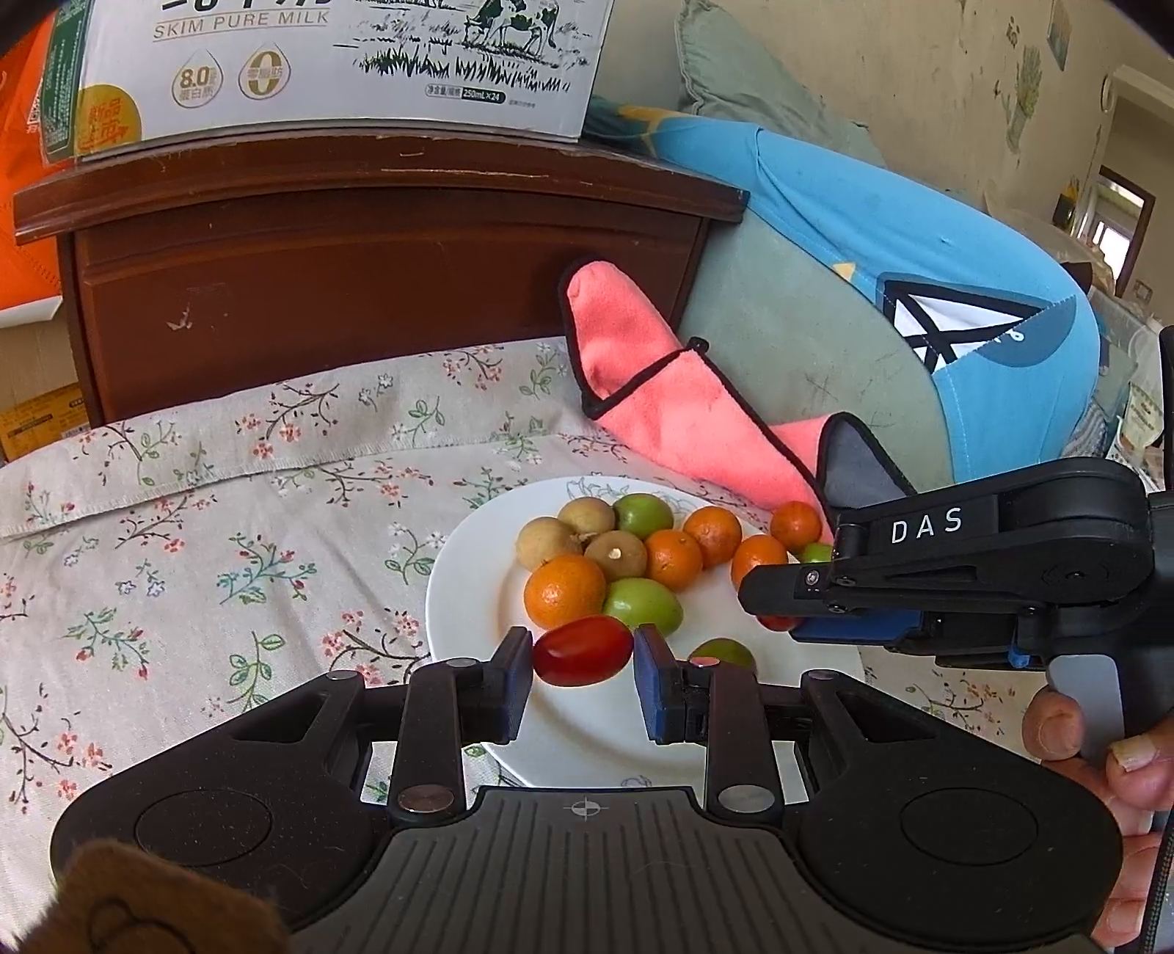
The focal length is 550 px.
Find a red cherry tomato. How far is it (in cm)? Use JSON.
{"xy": [582, 649], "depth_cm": 13.7}
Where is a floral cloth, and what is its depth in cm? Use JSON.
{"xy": [221, 514], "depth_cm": 23.5}
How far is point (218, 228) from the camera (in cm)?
20.8
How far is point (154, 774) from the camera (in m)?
0.051
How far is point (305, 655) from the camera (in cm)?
19.1
